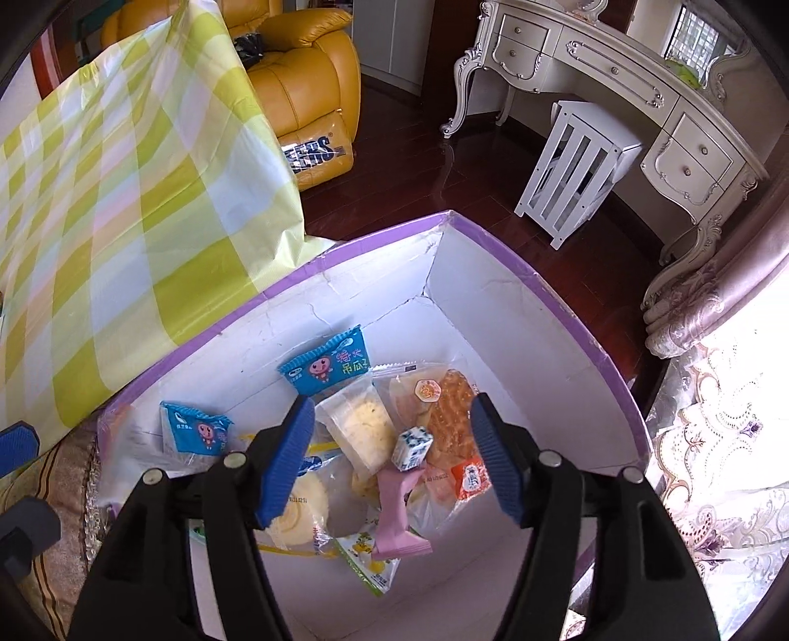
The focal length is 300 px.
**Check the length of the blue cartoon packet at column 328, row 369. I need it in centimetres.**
6.9 centimetres

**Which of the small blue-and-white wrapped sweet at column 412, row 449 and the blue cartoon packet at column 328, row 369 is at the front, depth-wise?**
the small blue-and-white wrapped sweet

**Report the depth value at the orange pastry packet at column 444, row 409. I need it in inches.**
8.5 inches

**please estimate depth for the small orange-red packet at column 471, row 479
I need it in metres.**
0.184 metres

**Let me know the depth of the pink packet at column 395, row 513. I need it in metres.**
0.177 metres

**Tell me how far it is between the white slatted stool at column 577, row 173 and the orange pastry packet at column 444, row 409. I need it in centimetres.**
91.1 centimetres

